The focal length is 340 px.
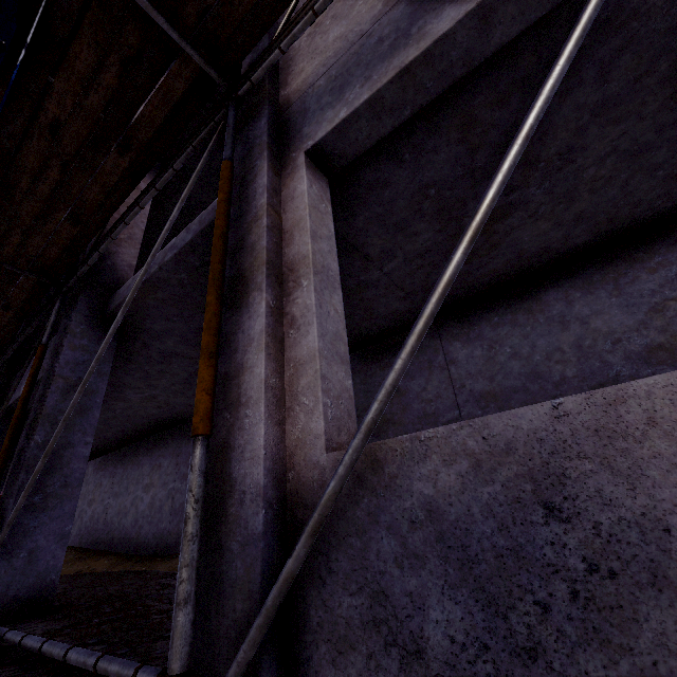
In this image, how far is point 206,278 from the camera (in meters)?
4.45

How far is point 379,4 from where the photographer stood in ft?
8.54

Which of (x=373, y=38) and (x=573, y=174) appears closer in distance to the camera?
(x=373, y=38)

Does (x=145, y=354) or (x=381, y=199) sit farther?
(x=145, y=354)

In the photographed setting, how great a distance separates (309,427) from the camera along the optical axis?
164cm

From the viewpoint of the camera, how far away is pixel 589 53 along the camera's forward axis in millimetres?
2584

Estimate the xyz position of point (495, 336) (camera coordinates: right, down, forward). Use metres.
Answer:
(2.42, -0.02, 5.22)

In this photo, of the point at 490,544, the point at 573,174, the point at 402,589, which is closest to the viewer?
the point at 490,544

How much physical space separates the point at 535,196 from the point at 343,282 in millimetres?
2492

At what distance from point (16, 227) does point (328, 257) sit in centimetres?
432

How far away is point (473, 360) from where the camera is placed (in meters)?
5.31

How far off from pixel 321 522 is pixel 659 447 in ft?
3.20

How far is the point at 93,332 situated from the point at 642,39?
6.66 metres

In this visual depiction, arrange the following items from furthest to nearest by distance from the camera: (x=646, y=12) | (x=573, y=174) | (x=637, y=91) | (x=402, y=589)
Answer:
1. (x=573, y=174)
2. (x=637, y=91)
3. (x=646, y=12)
4. (x=402, y=589)

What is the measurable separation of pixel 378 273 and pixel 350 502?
3.70m

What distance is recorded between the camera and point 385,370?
6.25 meters

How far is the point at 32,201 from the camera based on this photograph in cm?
382

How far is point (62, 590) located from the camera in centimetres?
526

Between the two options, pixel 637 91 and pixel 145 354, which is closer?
pixel 637 91

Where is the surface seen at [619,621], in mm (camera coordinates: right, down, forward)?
(685, 691, 826)

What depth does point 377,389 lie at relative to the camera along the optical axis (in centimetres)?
622

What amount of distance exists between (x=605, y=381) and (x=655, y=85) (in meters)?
3.06

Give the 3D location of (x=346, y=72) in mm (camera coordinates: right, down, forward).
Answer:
(60, -2019, 2568)
